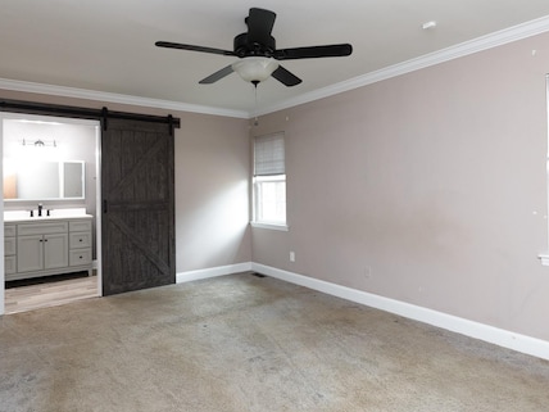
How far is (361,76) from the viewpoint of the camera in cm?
421

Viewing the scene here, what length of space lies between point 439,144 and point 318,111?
1.73 metres

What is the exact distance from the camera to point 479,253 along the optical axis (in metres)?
3.39

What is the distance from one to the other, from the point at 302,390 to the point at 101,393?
1.34 m

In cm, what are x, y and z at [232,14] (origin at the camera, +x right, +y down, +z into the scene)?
(-30, -138, 270)

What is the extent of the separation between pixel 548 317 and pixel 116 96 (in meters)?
5.11

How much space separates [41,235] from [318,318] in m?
4.25

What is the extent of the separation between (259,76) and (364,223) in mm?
2342

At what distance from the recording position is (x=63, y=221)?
5812mm

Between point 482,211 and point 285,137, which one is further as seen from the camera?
point 285,137

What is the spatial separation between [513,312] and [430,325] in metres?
0.77

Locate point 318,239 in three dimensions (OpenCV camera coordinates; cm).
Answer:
(58, 42, 500)

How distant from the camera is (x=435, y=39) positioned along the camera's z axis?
321cm

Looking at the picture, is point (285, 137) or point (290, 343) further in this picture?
point (285, 137)

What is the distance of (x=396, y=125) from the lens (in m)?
3.98

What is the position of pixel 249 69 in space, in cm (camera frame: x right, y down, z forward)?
(-17, -94, 261)

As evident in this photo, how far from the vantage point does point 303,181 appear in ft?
17.0

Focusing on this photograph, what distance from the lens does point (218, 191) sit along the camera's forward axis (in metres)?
5.88

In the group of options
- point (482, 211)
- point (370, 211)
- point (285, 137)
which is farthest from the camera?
point (285, 137)

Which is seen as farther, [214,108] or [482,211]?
[214,108]

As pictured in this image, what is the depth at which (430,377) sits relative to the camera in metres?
2.77

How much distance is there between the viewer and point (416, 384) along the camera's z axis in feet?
8.80

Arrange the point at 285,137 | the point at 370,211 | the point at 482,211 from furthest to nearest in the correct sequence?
1. the point at 285,137
2. the point at 370,211
3. the point at 482,211
